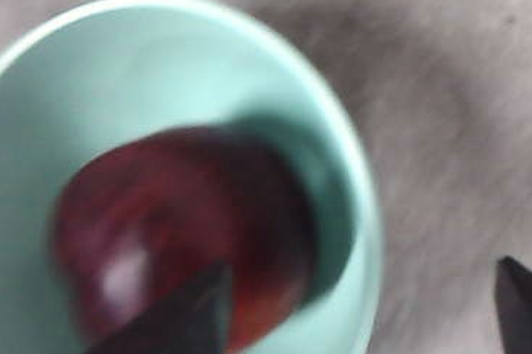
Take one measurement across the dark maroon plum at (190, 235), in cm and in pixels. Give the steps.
Actual size: about 6.3 cm
Edges: (55, 220), (314, 250)
Apparent size = sqrt((314 - 55)^2 + (250 - 220)^2) = 261 px
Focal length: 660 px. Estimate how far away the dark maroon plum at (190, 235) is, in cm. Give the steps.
Distance = focal length * actual size / apparent size = 660 * 6.3 / 261 = 15.9 cm
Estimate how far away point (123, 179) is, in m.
0.15
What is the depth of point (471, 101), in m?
0.19
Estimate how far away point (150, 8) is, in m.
0.15
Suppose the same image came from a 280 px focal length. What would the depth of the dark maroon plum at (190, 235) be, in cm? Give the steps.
Distance = focal length * actual size / apparent size = 280 * 6.3 / 261 = 6.8 cm
